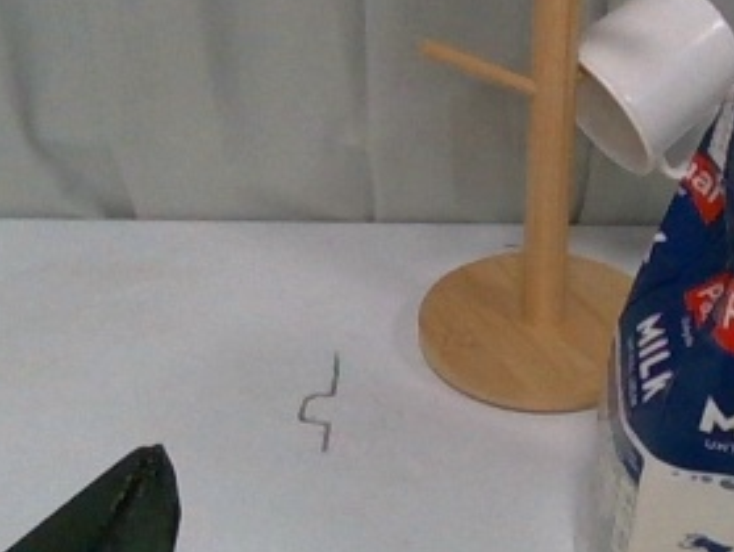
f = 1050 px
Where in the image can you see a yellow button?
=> I can't tell, because I don't see any yellow button.
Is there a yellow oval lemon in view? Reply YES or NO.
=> NO
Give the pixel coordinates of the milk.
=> (732, 406)
